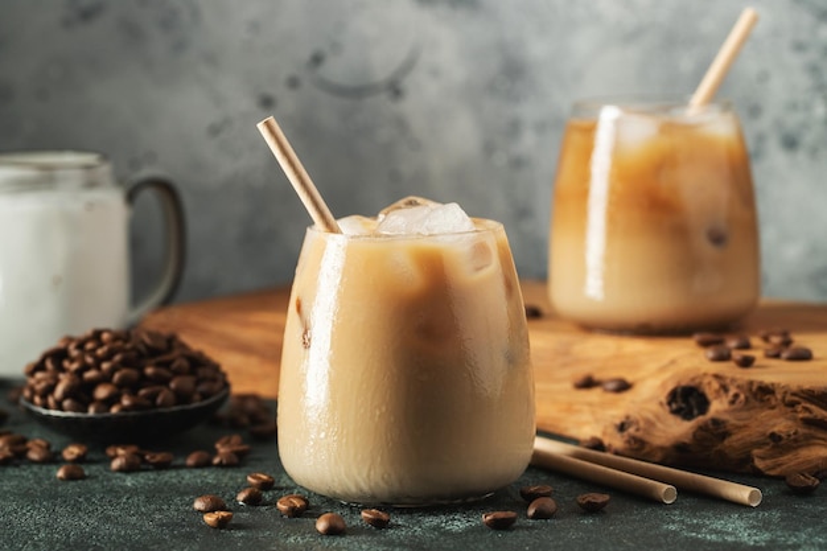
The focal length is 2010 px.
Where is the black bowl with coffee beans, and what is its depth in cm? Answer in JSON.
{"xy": [123, 385], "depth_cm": 81.4}
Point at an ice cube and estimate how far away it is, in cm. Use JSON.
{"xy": [426, 221], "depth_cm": 71.0}
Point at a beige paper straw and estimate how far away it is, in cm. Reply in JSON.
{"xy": [655, 473], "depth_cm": 73.9}
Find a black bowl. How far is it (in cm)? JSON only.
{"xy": [128, 422], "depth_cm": 80.5}
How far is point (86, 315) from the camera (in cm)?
95.9
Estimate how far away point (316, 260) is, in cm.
71.8
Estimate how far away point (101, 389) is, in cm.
80.8
